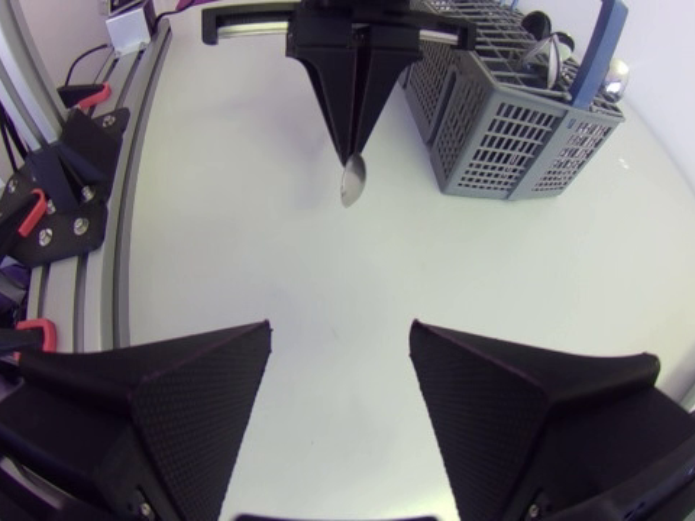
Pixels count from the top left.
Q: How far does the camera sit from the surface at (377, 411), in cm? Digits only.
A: 19.1
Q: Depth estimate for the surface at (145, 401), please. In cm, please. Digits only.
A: 4.6
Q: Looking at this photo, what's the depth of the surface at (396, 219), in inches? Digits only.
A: 10.1
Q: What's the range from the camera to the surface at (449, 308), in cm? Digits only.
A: 22.6
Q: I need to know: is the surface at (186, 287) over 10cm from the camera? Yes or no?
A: yes
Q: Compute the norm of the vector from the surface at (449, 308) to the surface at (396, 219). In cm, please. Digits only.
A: 8.2
